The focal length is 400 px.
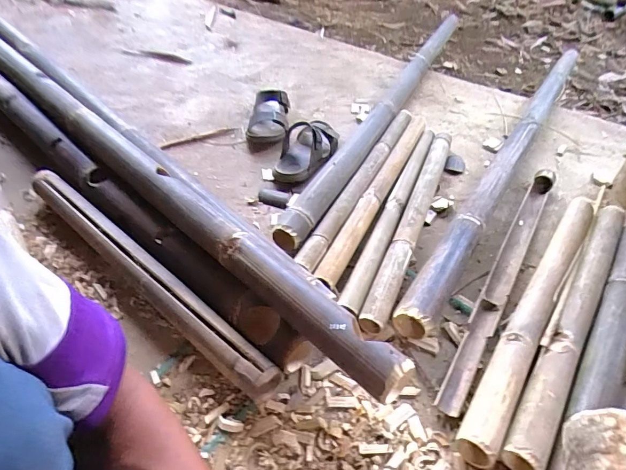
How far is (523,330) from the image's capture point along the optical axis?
24.58 inches

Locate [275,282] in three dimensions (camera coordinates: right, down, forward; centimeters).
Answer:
(-5.5, 7.0, 58.0)

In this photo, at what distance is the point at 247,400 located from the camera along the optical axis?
0.58 m

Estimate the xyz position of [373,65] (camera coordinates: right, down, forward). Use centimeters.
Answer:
(20.5, -57.1, 132.4)

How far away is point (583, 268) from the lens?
2.364ft

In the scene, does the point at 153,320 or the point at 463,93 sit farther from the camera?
the point at 463,93

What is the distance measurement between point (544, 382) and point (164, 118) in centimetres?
102.1

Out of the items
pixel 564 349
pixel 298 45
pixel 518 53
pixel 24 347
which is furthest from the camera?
pixel 518 53

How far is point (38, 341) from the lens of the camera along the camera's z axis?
0.23m

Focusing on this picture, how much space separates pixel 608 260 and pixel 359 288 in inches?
19.39

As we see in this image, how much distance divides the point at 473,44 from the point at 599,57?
0.63m

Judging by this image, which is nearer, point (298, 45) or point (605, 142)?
point (605, 142)

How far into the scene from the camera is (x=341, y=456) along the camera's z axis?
0.54 meters

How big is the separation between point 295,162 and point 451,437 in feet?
2.12

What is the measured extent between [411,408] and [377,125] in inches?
27.54

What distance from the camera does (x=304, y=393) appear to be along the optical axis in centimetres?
59.4

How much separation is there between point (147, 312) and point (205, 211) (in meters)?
0.20

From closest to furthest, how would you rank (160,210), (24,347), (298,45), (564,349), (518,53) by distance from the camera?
(24,347), (564,349), (160,210), (298,45), (518,53)

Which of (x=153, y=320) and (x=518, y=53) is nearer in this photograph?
(x=153, y=320)

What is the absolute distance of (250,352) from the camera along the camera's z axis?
0.58 metres

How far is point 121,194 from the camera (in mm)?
749

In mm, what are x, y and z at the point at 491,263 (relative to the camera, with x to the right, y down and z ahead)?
(359, 57, 785)

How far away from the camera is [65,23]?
137.7cm
